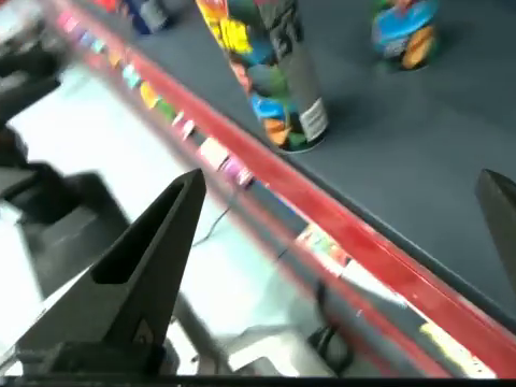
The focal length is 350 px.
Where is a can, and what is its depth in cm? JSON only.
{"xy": [254, 26], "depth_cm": 21.7}
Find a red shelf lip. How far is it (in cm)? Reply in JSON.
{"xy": [507, 355], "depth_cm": 21.5}
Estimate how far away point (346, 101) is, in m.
0.360
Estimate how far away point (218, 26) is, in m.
0.224
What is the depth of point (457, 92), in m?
0.329
